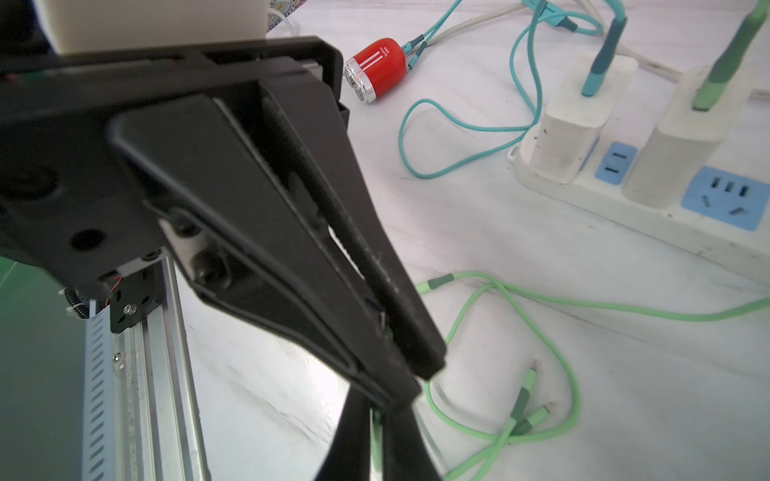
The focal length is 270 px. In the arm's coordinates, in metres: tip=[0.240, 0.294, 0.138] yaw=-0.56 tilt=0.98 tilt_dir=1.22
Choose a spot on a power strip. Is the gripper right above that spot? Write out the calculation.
Power strip: pixel (688, 227)
Spot straight below the gripper: (377, 383)
Error right in the picture ~ 0.172 m
Error up in the picture ~ 0.082 m
Picture right, in the arm's axes = (cos(yaw), sin(yaw)) = (cos(-0.56), sin(-0.56)) = (0.847, -0.531)
Picture up, in the arm's axes = (-sin(yaw), cos(yaw)) = (0.531, 0.847)
Move = error right * picture right + error up * picture up = 0.172 * (0.847, -0.531) + 0.082 * (0.531, 0.847) = (0.189, -0.022) m
Goal = tip + move = (0.240, 0.294) + (0.189, -0.022) = (0.429, 0.272) m
Length of the move = sqrt(0.189**2 + (-0.022)**2) = 0.190 m
Lined up (within 0.02 m)? 0.190 >= 0.02, so no
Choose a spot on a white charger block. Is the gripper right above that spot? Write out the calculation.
White charger block: pixel (576, 117)
Spot straight below the gripper: (377, 383)
Error right in the picture ~ 0.109 m
Error up in the picture ~ 0.130 m
Picture right, in the arm's axes = (cos(yaw), sin(yaw)) = (cos(-0.56), sin(-0.56)) = (0.847, -0.531)
Picture up, in the arm's axes = (-sin(yaw), cos(yaw)) = (0.531, 0.847)
Move = error right * picture right + error up * picture up = 0.109 * (0.847, -0.531) + 0.130 * (0.531, 0.847) = (0.161, 0.052) m
Goal = tip + move = (0.240, 0.294) + (0.161, 0.052) = (0.401, 0.346) m
Length of the move = sqrt(0.161**2 + 0.052**2) = 0.169 m
Lined up (within 0.02 m)? 0.169 >= 0.02, so no
